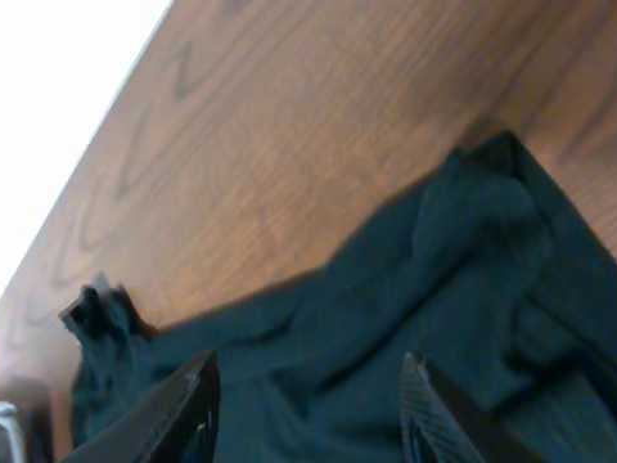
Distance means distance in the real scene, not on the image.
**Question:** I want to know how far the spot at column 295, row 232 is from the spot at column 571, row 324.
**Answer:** They're about 17.3 cm apart.

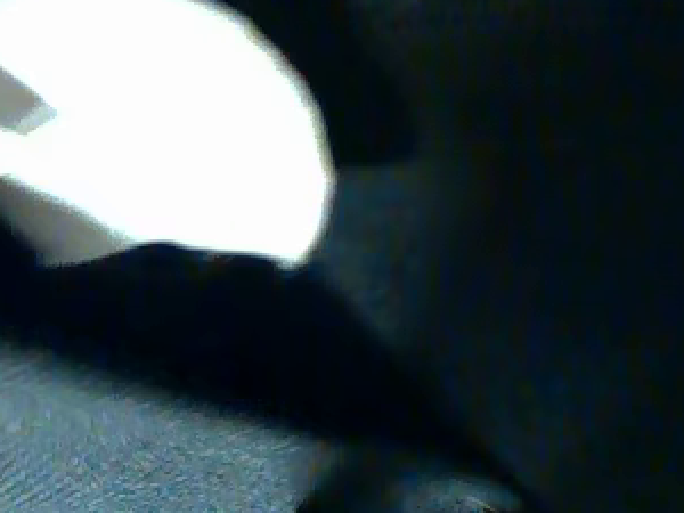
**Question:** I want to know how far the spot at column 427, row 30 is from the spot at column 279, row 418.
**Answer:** They're about 5.2 cm apart.

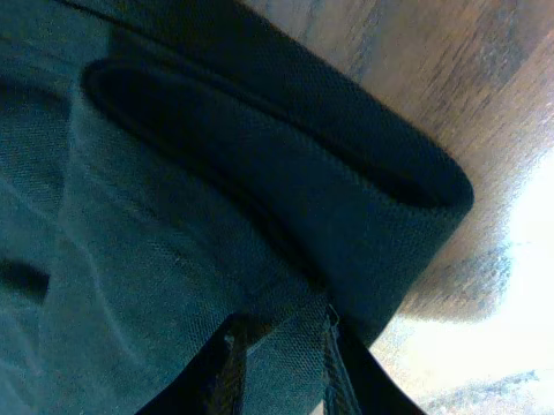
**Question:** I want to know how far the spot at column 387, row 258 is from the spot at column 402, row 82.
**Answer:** They're about 4.0 cm apart.

